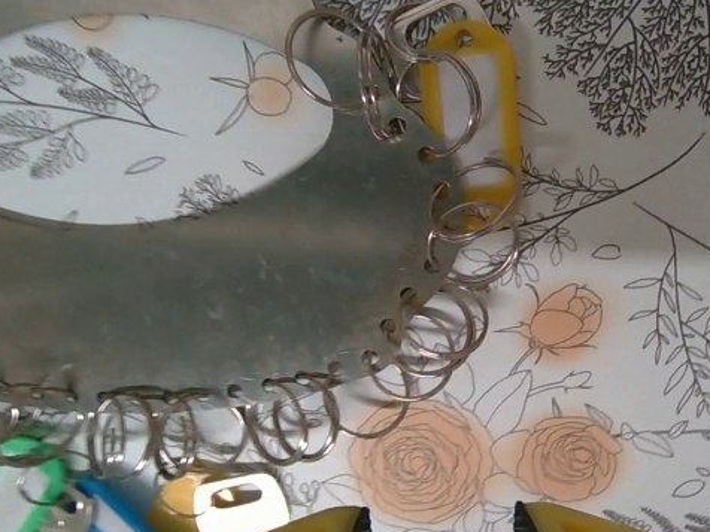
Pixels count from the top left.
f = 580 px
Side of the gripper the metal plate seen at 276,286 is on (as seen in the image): left
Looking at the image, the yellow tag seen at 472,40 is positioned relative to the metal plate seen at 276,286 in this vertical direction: up.
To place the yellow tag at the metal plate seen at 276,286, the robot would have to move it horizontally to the left in the image.
